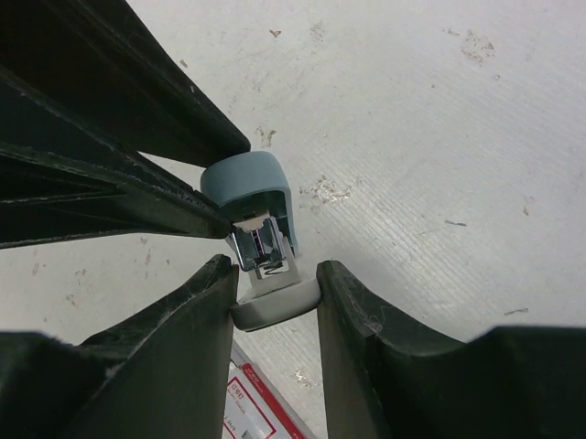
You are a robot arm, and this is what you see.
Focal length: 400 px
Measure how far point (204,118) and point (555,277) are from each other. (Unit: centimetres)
21.3 centimetres

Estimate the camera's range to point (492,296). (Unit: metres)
0.234 metres

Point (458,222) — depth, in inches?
9.8 inches

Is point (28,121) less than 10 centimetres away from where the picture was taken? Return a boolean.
true

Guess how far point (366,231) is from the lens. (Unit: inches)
10.6 inches

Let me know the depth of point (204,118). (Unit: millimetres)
120 millimetres

